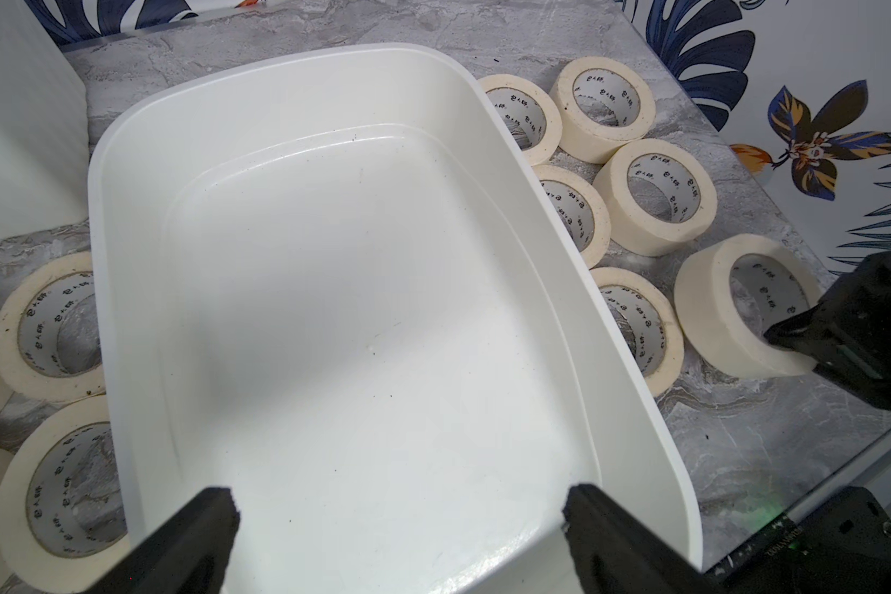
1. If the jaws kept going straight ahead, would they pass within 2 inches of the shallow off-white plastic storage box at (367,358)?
no
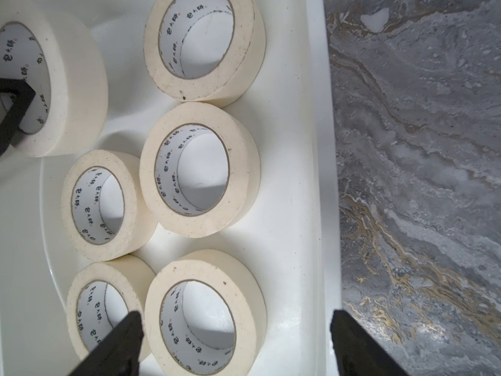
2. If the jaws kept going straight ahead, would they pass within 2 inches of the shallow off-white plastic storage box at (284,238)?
no
